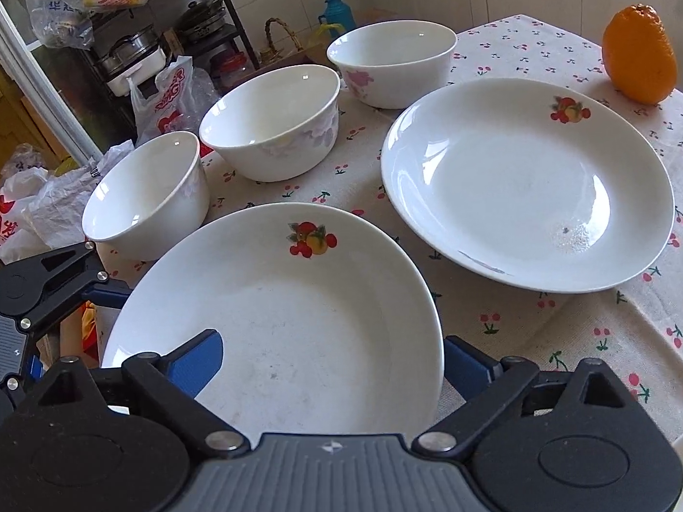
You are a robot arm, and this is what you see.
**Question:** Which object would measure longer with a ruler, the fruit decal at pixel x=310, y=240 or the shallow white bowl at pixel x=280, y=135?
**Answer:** the shallow white bowl

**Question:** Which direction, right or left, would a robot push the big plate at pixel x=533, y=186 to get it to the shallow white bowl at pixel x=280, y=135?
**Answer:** left

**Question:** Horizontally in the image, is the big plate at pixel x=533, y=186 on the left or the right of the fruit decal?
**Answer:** right

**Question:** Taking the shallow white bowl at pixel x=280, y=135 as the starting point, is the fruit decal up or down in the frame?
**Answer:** down

